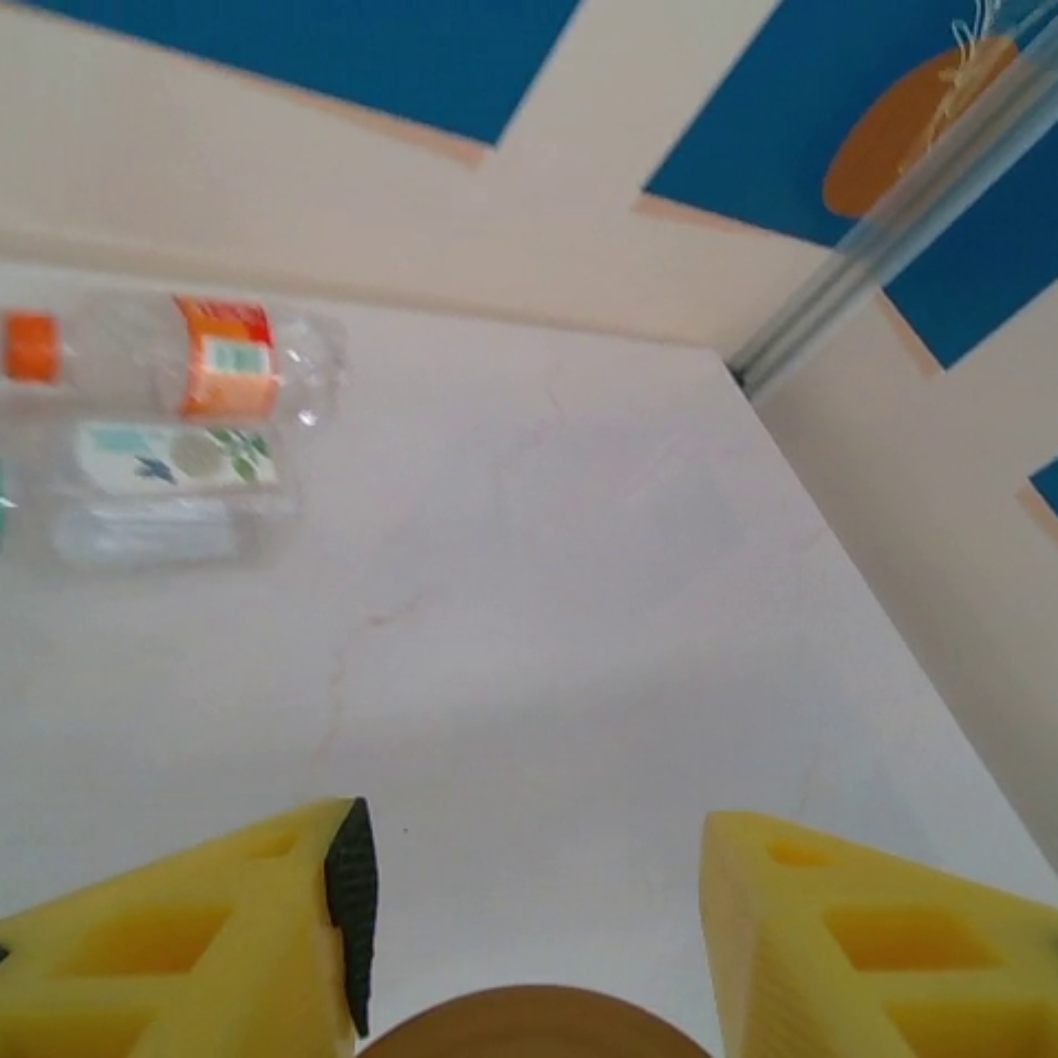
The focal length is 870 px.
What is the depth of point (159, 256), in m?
0.481
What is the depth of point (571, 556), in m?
0.532
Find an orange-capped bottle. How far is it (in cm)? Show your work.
Pixel: (190, 355)
Edge pixels: (5, 342), (343, 370)
Apparent size = √((343 − 5)² + (370 − 342)²) = 339 px
Physical size ≈ 15.3 cm
Distance from the camera = focal length × physical size / apparent size = 870 × 15.3 / 339 = 39.3 cm
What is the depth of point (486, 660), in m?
0.450
